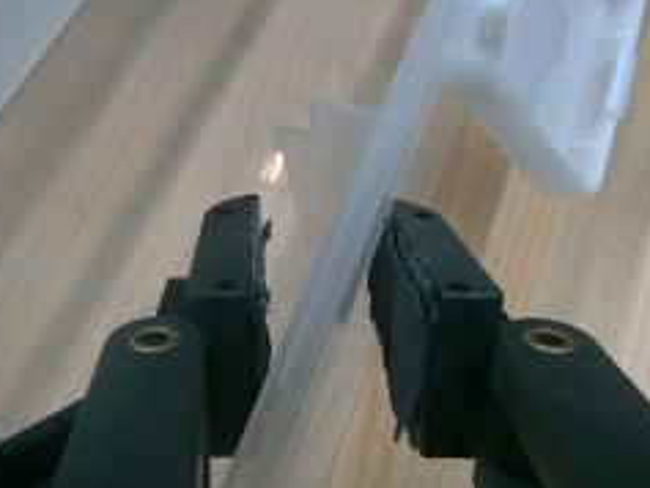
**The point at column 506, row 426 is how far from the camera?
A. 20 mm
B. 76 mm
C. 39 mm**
B.

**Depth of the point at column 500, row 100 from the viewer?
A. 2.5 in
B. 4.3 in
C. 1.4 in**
B.

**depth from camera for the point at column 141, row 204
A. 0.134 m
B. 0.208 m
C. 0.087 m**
B.

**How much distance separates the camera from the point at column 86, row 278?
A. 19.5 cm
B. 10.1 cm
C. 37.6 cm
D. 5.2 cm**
A.

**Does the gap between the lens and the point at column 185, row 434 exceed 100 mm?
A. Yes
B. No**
B.

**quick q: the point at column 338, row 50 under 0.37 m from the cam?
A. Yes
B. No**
A.

